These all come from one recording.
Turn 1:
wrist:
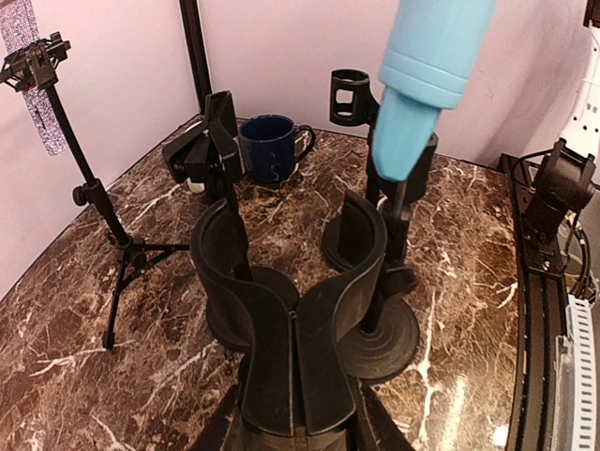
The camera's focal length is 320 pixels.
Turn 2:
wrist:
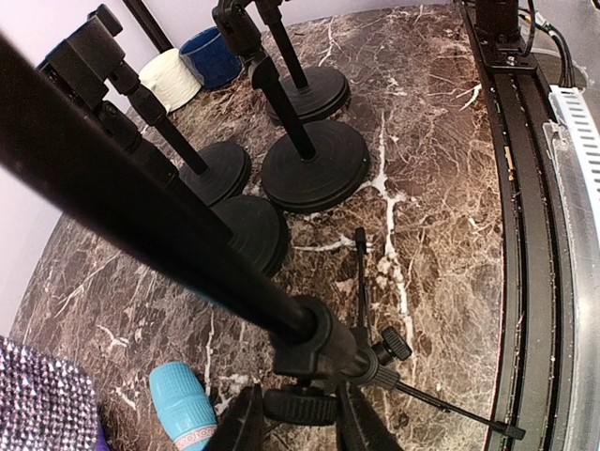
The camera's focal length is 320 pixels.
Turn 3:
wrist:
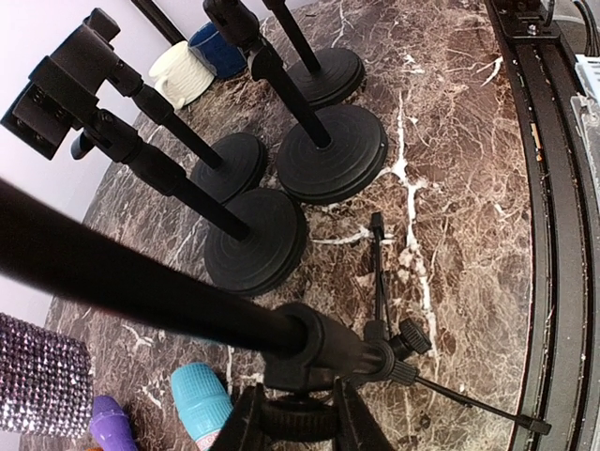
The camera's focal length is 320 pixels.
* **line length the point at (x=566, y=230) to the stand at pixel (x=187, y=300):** 9.9 inches
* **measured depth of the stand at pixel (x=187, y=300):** 1.8 inches
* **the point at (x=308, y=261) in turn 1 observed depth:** 16.0 inches
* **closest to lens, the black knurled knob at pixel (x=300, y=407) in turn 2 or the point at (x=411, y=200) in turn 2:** the black knurled knob at pixel (x=300, y=407) in turn 2
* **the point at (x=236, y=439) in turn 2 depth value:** 2.4 inches
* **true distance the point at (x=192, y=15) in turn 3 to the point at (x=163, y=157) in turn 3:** 28.0 inches
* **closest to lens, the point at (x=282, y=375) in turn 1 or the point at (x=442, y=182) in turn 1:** the point at (x=282, y=375) in turn 1
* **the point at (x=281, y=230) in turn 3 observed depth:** 10.9 inches
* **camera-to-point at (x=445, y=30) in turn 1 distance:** 3.0 inches
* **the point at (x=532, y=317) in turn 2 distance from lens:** 7.1 inches
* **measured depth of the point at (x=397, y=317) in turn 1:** 12.6 inches
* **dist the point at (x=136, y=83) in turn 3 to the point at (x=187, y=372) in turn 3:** 9.9 inches
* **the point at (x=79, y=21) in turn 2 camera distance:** 20.4 inches
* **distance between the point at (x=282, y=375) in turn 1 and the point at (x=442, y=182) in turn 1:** 20.2 inches
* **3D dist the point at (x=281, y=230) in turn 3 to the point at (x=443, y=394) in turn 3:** 7.2 inches
